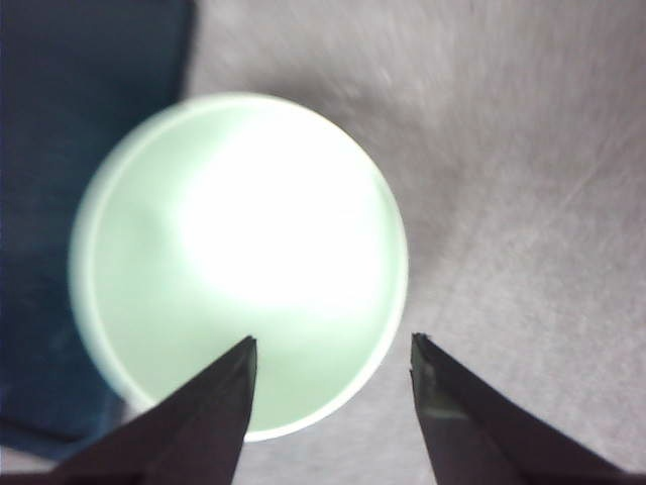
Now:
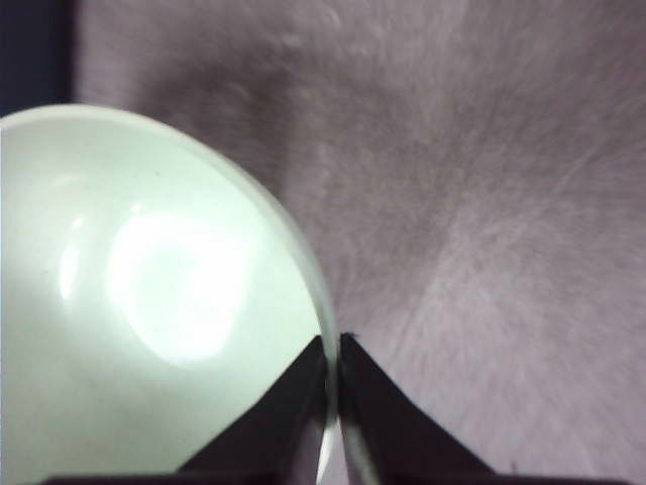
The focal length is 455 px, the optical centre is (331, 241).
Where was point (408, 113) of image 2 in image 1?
[441, 145]
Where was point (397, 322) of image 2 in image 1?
[431, 315]
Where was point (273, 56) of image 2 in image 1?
[338, 103]
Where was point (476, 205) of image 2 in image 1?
[497, 217]
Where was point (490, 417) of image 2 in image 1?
hidden
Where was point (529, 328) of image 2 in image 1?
[544, 322]
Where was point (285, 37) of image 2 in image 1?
[348, 90]
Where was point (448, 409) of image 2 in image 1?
hidden
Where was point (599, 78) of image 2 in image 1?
[591, 120]
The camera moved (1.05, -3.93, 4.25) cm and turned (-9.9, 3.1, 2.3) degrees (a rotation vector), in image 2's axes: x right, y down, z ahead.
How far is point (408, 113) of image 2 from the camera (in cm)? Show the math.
Same point in image 1: (441, 145)
Lens distortion: small
With the camera's turn undone = (441, 145) rotated by (9.9, -3.1, -2.3) degrees = (415, 56)
Disparity in y = 56 − 113 = -57 px
Pixels from centre = 56 − 241 = -185 px
Depth = (focal length × move down − pixels from centre × move ahead) / disparity = (455 × (-3.93) − (-185) × 4.25) / (-57) = (-1788.15 − (-786.25)) / (-57) = -1001.9 / (-57) = 17.6 cm
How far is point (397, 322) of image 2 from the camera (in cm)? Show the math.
Same point in image 1: (431, 315)
Lens distortion: small
With the camera's turn undone = (431, 315) rotated by (9.9, -3.1, -2.3) degrees = (406, 232)
Disparity in y = 232 − 322 = -90 px
Pixels from centre = 232 − 241 = -9 px
Depth = (focal length × move down − pixels from centre × move ahead) / disparity = (455 × (-3.93) − (-9) × 4.25) / (-90) = (-1788.15 − (-38.25)) / (-90) = -1749.9 / (-90) = 19.4 cm
